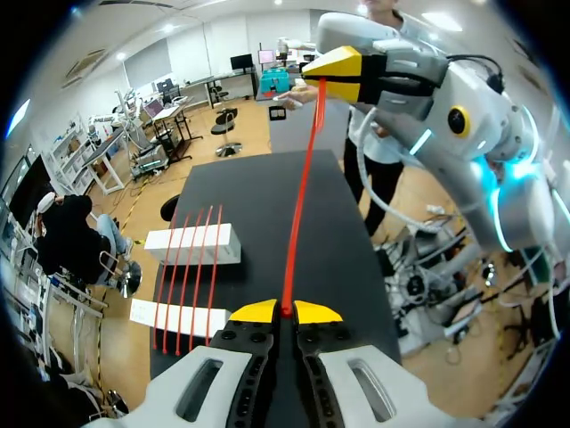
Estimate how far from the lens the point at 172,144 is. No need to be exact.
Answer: 87 in
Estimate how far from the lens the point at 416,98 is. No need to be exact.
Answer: 5 in
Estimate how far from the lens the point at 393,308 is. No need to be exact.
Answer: 38 in
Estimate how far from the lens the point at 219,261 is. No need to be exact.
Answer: 20 in
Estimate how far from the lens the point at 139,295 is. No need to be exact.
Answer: 46 in
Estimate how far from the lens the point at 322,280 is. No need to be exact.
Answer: 19 in
